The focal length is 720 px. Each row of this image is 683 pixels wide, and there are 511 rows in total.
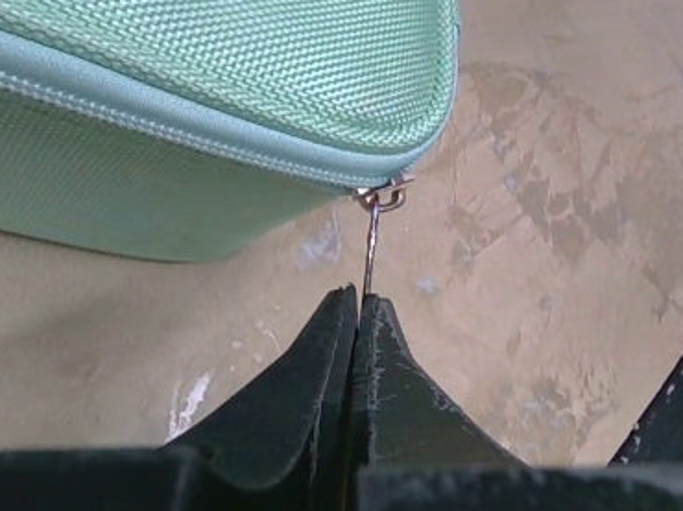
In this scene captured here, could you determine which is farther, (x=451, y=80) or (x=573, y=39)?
(x=573, y=39)

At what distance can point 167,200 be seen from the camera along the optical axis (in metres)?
0.155

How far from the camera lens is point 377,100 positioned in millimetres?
136

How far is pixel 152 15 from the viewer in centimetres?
11.1

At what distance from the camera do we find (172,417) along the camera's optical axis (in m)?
0.198

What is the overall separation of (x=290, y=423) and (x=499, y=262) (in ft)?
0.715

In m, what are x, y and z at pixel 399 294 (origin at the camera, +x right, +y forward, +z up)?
(0.021, 0.256, -0.013)

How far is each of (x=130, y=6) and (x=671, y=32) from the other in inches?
17.53

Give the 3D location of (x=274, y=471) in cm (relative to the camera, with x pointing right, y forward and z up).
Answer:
(-0.6, 7.0, -2.0)

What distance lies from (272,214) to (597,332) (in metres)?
0.207

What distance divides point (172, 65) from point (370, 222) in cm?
14.5

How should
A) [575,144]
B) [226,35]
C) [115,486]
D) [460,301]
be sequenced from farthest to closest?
1. [575,144]
2. [460,301]
3. [226,35]
4. [115,486]

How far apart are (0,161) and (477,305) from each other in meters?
0.186

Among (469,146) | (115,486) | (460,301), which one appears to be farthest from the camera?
(469,146)

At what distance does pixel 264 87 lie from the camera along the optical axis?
0.395ft

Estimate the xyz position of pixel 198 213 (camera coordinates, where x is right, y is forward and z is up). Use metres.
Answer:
(-0.032, 0.163, 0.010)

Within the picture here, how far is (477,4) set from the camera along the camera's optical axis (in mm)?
330

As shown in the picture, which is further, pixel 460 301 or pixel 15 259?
pixel 460 301

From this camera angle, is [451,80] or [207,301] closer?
[451,80]

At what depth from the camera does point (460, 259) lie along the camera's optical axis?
10.97 inches

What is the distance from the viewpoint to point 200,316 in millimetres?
210

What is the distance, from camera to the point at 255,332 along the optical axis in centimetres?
21.9
